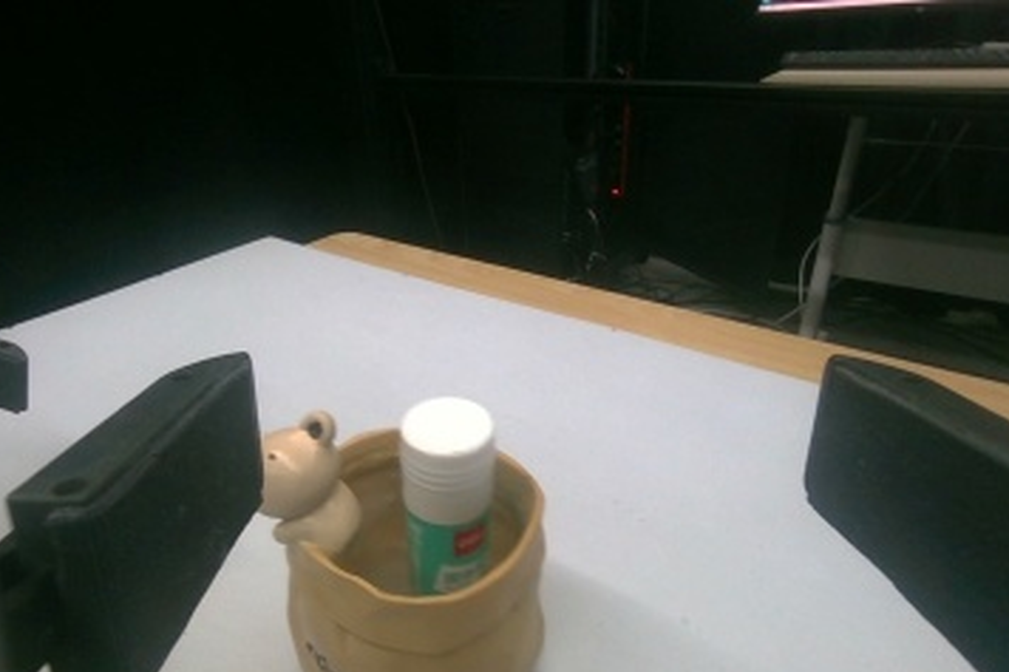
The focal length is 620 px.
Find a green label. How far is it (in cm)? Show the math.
Position in the image: (449, 545)
Endpoints: (412, 554), (486, 554)
Size in pixels = 486 - 412 = 74 px
Actual size ~ 2.1 cm
Depth = focal length * actual size / size in pixels = 620 * 2.1 / 74 = 17.6 cm
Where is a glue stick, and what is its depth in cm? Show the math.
Position in the image: (446, 449)
Endpoints: (403, 496), (491, 496)
Size in pixels = 491 - 403 = 88 px
Actual size ~ 2.4 cm
Depth = focal length * actual size / size in pixels = 620 * 2.4 / 88 = 16.9 cm
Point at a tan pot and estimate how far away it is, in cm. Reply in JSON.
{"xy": [375, 633], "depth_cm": 15.9}
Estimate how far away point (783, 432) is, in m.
0.323
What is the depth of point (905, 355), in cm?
161.3
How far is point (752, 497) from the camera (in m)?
0.282
